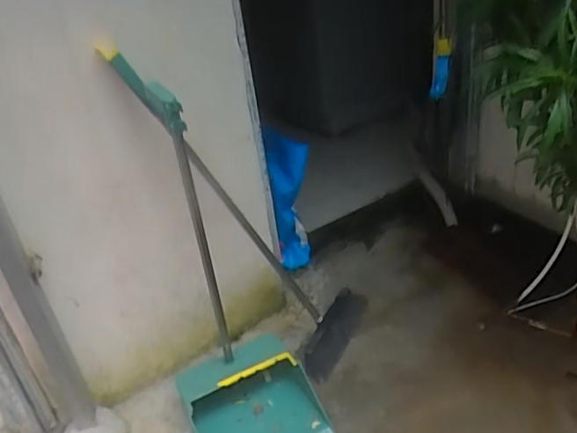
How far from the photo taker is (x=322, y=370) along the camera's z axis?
1.26 metres

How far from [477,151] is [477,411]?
0.80 m

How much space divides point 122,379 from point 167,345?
0.389ft

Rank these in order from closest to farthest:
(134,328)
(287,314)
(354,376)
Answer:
(134,328)
(354,376)
(287,314)

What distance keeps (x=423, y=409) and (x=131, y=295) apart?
66.5 centimetres

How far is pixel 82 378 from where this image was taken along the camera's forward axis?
1.11 meters

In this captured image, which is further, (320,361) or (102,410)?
(320,361)

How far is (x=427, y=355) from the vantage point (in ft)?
4.41

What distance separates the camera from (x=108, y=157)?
1.02m

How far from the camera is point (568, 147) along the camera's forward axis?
0.85 m

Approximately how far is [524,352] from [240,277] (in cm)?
68.0

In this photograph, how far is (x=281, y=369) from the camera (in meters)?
1.17

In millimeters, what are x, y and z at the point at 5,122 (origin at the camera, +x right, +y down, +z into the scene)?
(-559, -185, 1085)

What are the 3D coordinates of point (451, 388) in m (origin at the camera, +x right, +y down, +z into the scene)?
(0.367, 0.386, 1.233)

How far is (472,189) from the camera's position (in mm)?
1749

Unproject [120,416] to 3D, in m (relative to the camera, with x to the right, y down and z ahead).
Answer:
(-0.369, 0.440, 1.208)

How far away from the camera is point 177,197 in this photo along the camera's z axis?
105.0cm

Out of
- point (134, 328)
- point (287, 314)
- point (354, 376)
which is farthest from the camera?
point (287, 314)

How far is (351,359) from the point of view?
51.82 inches

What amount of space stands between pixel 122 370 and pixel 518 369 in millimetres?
881

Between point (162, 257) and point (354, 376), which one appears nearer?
point (162, 257)

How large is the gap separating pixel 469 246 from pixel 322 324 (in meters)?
0.55
